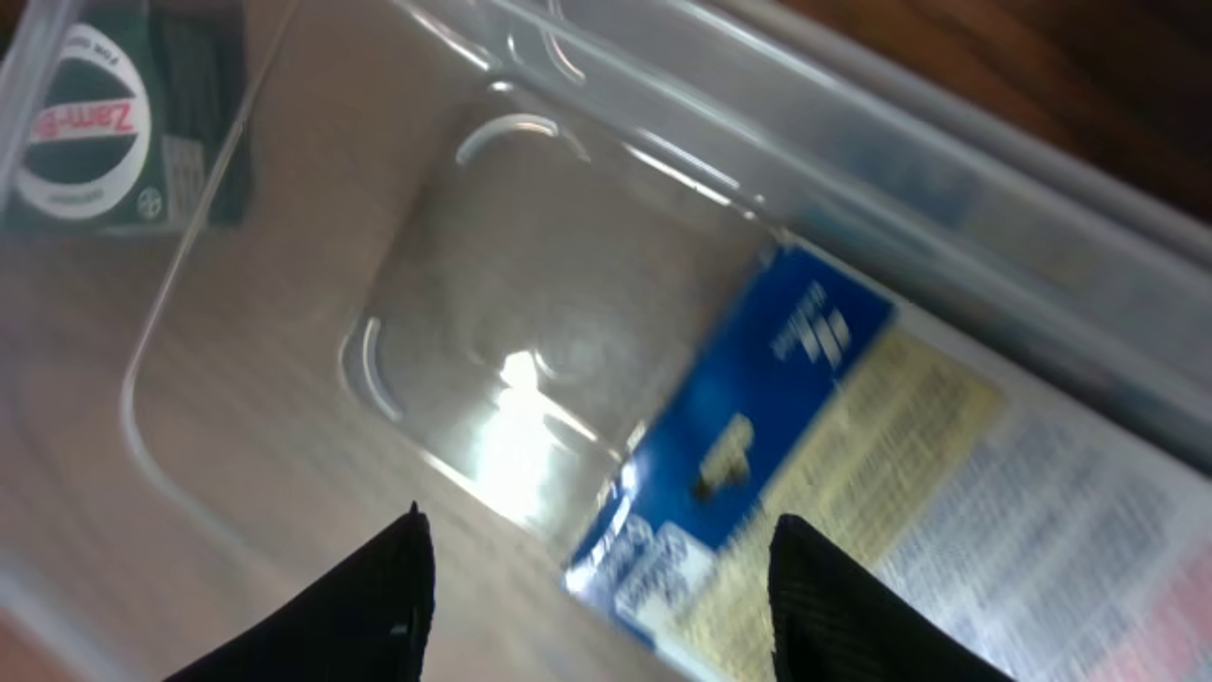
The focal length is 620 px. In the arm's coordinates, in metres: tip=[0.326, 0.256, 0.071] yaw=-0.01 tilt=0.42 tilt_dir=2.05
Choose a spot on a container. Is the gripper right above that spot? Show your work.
Container: at (536, 167)
Spot straight below the gripper: (645, 474)
Error right in the picture ≈ -0.036 m
Error up in the picture ≈ 0.078 m
Picture right, in the arm's axes = (cos(yaw), sin(yaw)) = (cos(-0.01), sin(-0.01)) = (1.000, -0.010)
Picture up, in the arm's axes = (-sin(yaw), cos(yaw)) = (0.010, 1.000)
Move = error right × picture right + error up × picture up = -0.036 × (1.000, -0.010) + 0.078 × (0.010, 1.000) = (-0.035, 0.078) m
Goal = tip + move = (0.326, 0.256) + (-0.035, 0.078) = (0.291, 0.334) m
Distance to move = √((-0.035)² + 0.078²) = 0.085 m
Lined up (within 0.02 m)? 0.085 ≥ 0.02, so no
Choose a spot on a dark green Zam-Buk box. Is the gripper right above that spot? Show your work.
Dark green Zam-Buk box: at (133, 124)
Spot straight below the gripper: (645, 474)
Error right in the picture ≈ -0.149 m
Error up in the picture ≈ 0.091 m
Picture right, in the arm's axes = (cos(yaw), sin(yaw)) = (cos(-0.01), sin(-0.01)) = (1.000, -0.010)
Picture up, in the arm's axes = (-sin(yaw), cos(yaw)) = (0.010, 1.000)
Move = error right × picture right + error up × picture up = -0.149 × (1.000, -0.010) + 0.091 × (0.010, 1.000) = (-0.148, 0.092) m
Goal = tip + move = (0.326, 0.256) + (-0.148, 0.092) = (0.178, 0.348) m
Distance to move = √((-0.148)² + 0.092²) = 0.174 m
Lined up (within 0.02 m)? 0.174 ≥ 0.02, so no
